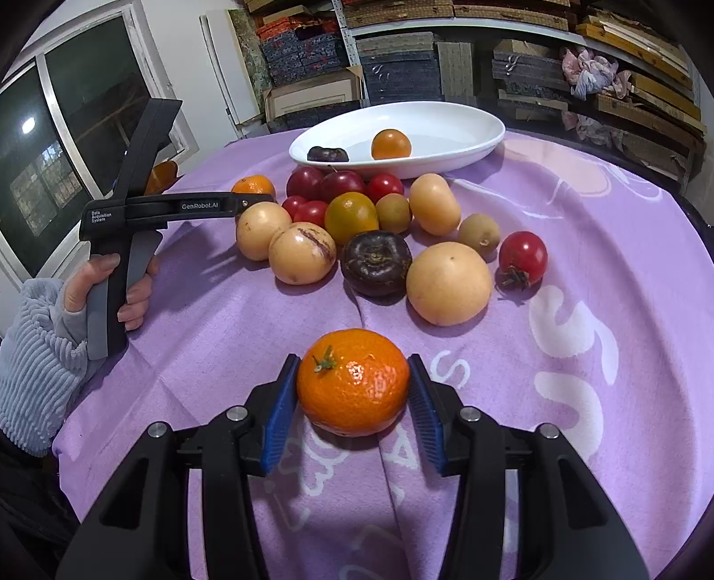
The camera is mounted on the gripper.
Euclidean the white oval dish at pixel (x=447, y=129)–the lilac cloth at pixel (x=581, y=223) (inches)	9
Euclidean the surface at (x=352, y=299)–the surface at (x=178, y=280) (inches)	7
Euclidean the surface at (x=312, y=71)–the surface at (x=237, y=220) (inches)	64
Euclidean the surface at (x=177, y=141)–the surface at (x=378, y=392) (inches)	66
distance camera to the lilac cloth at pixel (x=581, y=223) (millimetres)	159
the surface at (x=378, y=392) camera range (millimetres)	96
